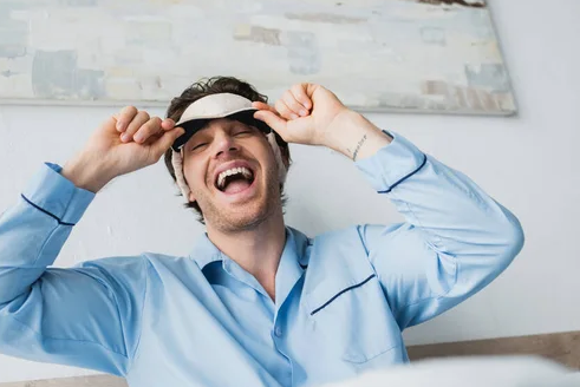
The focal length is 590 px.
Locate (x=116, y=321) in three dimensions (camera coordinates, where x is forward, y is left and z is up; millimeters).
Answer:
(931, 276, -204)

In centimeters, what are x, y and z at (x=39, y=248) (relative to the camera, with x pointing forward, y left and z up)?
(82, 35, -8)

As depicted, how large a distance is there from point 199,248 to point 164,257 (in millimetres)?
63

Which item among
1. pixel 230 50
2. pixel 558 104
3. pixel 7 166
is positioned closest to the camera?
pixel 7 166

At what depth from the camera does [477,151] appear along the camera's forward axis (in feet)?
4.83

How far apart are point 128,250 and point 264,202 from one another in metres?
0.32

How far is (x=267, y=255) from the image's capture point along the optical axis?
41.8 inches

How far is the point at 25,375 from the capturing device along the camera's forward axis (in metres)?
1.04

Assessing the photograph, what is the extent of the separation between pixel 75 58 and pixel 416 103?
0.79 meters

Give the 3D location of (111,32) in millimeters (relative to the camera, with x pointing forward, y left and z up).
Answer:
(1277, 391, 354)

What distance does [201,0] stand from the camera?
137 cm

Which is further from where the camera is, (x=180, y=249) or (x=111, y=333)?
(x=180, y=249)

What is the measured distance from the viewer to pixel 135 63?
1.27 metres

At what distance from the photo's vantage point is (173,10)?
134 centimetres

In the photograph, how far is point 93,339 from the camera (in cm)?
90

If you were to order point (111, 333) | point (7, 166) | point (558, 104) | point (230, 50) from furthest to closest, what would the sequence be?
1. point (558, 104)
2. point (230, 50)
3. point (7, 166)
4. point (111, 333)

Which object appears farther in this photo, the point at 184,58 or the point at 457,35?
the point at 457,35

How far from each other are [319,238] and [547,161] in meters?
0.77

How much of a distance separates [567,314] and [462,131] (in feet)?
1.63

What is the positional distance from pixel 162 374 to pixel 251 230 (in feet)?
0.94

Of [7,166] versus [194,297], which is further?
[7,166]

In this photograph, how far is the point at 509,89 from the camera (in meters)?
1.54

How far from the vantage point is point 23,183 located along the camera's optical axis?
3.74 ft
